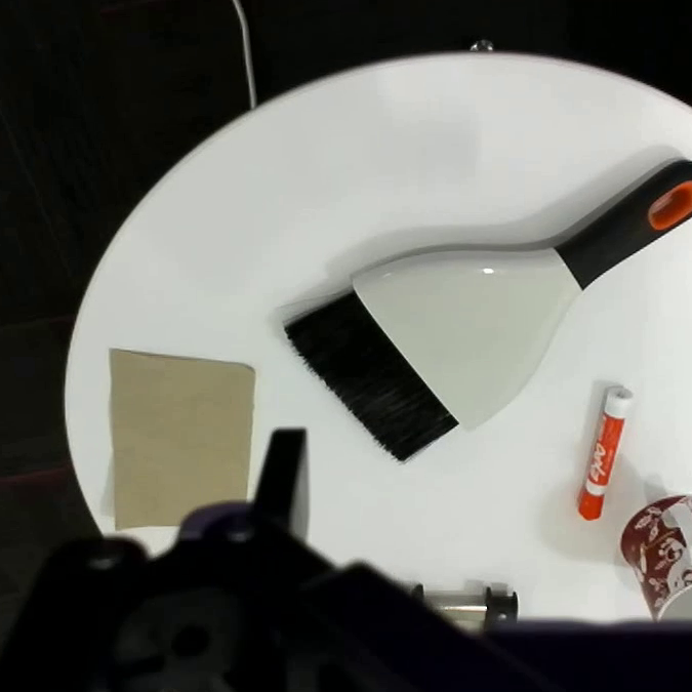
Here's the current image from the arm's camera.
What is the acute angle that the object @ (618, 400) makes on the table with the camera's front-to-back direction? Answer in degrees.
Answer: 2 deg.
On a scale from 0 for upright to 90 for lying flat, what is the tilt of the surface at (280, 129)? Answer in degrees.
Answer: 90 deg.
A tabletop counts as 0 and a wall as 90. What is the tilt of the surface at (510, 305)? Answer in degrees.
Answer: 4 deg.
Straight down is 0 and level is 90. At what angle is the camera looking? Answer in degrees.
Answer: 29 deg.
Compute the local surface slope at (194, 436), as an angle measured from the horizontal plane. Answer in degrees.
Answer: 1 deg.
